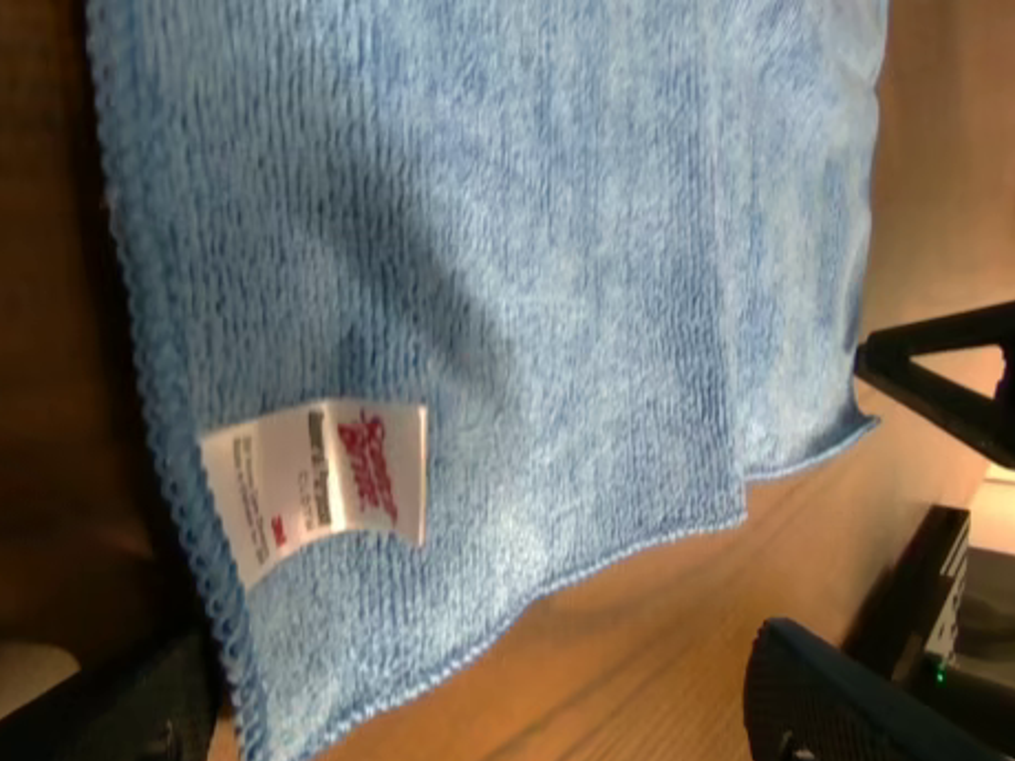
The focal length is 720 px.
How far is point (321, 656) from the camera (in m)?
0.106
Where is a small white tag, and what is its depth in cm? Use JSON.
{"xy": [316, 470], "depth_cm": 10.3}
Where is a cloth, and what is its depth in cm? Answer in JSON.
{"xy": [493, 210], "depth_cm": 12.8}
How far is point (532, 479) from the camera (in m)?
0.144
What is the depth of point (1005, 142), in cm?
56.9
